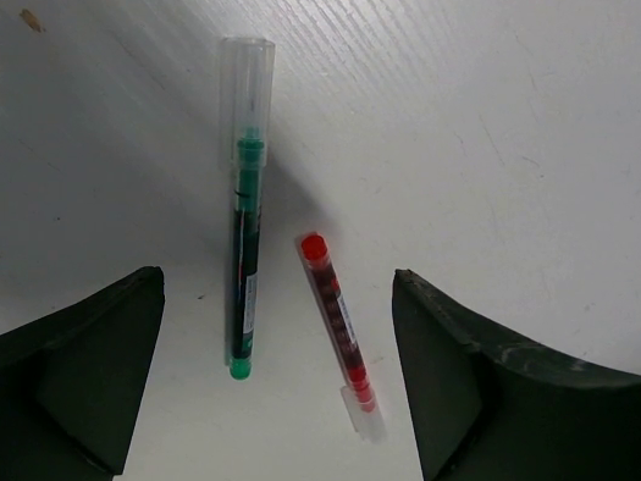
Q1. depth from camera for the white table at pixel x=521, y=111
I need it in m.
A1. 0.18 m

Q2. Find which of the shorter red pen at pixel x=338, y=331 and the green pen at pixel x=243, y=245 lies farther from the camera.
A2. the shorter red pen

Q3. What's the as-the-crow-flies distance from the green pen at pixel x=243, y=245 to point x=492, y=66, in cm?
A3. 11 cm

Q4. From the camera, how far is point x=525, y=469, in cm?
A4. 7 cm

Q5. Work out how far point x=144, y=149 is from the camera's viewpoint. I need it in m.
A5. 0.15 m

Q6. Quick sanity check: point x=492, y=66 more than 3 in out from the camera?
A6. yes

